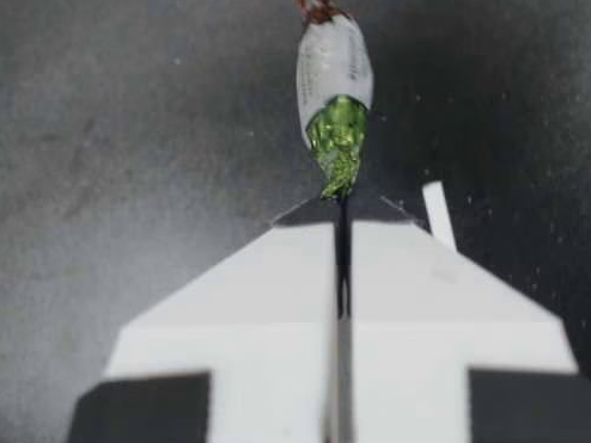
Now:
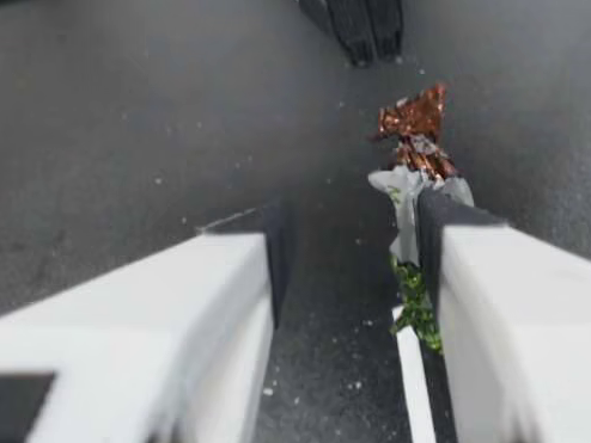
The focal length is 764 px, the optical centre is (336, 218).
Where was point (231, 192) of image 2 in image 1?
[253, 71]
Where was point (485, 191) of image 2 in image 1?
[509, 58]
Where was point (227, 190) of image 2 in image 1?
[249, 68]
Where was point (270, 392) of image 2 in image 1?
hidden
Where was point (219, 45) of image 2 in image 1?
out of view
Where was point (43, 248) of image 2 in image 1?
[74, 138]
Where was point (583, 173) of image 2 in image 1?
out of view
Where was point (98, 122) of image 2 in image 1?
out of view
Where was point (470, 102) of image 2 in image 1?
out of view
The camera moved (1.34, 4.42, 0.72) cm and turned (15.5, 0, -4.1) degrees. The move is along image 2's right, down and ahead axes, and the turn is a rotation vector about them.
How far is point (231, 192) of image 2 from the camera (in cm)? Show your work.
Match in image 1: (253, 71)
Lens distortion: small
With the camera's turn undone = (253, 71) rotated by (-15.5, 0, 4.1) degrees = (258, 274)
Parallax in y = 274 - 192 = 82 px
Pixels from centre = 274 - 218 = 56 px
Depth = (focal length × move down - pixels from centre × move ahead) / parallax = (764 × 4.42 - 56 × 0.72) / 82 = (3376.88 - 40.32) / 82 = 3336.56 / 82 = 40.7 cm
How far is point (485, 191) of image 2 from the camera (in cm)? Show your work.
Match in image 1: (509, 58)
Lens distortion: small
With the camera's turn undone = (509, 58) rotated by (-15.5, 0, 4.1) degrees = (509, 279)
Parallax in y = 279 - 191 = 88 px
Pixels from centre = 279 - 218 = 61 px
Depth = (focal length × move down - pixels from centre × move ahead) / parallax = (764 × 4.42 - 61 × 0.72) / 88 = (3376.88 - 43.92) / 88 = 3332.96 / 88 = 37.9 cm
